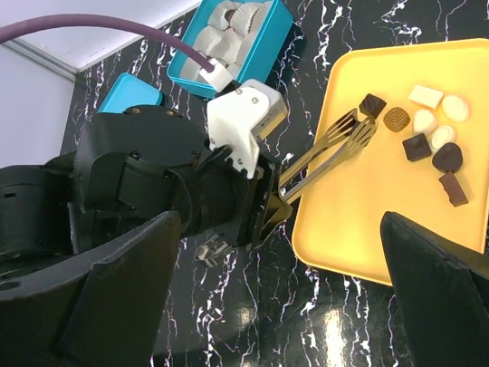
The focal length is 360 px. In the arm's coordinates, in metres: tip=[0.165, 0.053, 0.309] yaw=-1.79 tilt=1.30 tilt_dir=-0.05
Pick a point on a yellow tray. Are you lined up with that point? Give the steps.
Yellow tray: pixel (337, 229)
Going straight down, the gripper lands at: (420, 279)
Gap right in the image ≈ -0.091 m
Gap up in the image ≈ 0.066 m
Image right, in the arm's axes = (cos(yaw), sin(yaw)) = (cos(-1.79), sin(-1.79)) = (-0.217, -0.976)
Image up, in the arm's axes = (-sin(yaw), cos(yaw)) = (0.976, -0.217)
Move = gap right × image right + gap up × image up = -0.091 × (-0.217, -0.976) + 0.066 × (0.976, -0.217) = (0.084, 0.074) m
Target = tip + move = (0.165, 0.053) + (0.084, 0.074) = (0.249, 0.127) m
Length of the move = √(0.084² + 0.074²) = 0.112 m
Lined up (within 0.02 m)? 0.112 ≥ 0.02, so no
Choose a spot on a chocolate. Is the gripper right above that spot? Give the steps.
Chocolate: pixel (417, 149)
Going straight down, the gripper lands at: (420, 279)
Gap right in the image ≈ 0.022 m
Gap up in the image ≈ 0.144 m
Image right, in the arm's axes = (cos(yaw), sin(yaw)) = (cos(-1.79), sin(-1.79)) = (-0.217, -0.976)
Image up, in the arm's axes = (-sin(yaw), cos(yaw)) = (0.976, -0.217)
Move = gap right × image right + gap up × image up = 0.022 × (-0.217, -0.976) + 0.144 × (0.976, -0.217) = (0.136, -0.053) m
Target = tip + move = (0.165, 0.053) + (0.136, -0.053) = (0.301, 0.000) m
Length of the move = √(0.136² + (-0.053)²) = 0.146 m
Lined up (within 0.02 m)? 0.146 ≥ 0.02, so no
